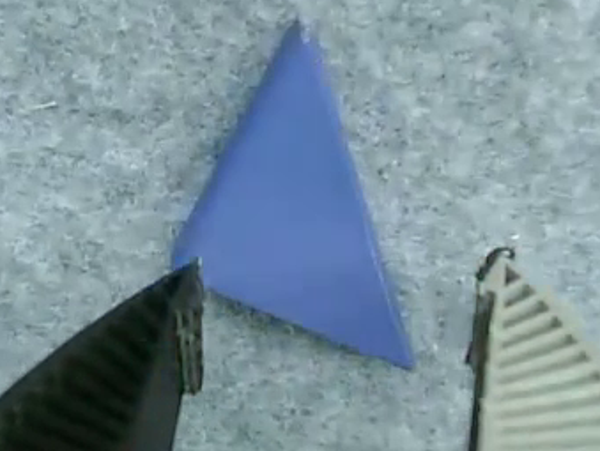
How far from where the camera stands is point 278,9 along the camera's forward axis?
12.0 centimetres

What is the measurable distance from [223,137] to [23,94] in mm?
33

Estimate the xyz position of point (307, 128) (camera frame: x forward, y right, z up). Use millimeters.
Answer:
(119, 1, 15)

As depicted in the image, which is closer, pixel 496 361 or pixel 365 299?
pixel 496 361

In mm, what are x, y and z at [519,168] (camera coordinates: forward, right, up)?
(136, 36, 10)

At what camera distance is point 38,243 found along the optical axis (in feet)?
0.454

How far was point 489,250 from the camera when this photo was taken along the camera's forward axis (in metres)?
0.143

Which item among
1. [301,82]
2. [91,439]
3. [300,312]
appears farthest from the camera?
[300,312]

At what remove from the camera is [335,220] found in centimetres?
12.7

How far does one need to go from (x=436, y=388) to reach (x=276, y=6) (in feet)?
0.264

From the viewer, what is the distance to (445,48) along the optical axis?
0.410 ft

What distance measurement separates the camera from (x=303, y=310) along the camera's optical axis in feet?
0.446

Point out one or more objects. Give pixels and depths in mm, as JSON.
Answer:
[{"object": "blue triangle", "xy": [291, 198], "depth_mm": 125}]

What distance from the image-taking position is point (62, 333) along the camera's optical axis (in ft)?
0.488

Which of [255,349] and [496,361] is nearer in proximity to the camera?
[496,361]

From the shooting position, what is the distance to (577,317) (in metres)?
0.151

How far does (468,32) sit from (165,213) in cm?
5.8
